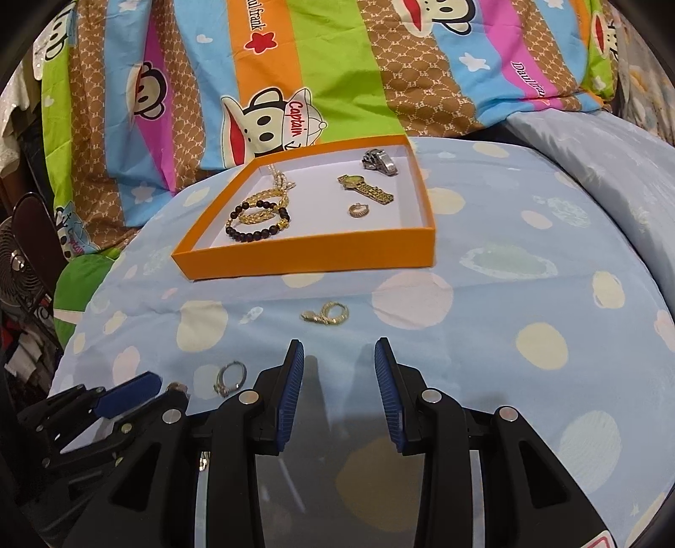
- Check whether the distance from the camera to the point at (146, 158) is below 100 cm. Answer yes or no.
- Yes.
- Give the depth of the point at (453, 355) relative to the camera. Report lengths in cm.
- Approximately 12.3 cm.
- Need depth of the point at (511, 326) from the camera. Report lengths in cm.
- Somewhere near 12.3 cm.
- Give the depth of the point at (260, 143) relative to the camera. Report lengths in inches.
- Depth: 16.6 in.
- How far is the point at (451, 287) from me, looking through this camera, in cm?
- Its depth is about 15.1 cm.
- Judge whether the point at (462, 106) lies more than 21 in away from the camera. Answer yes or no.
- No.
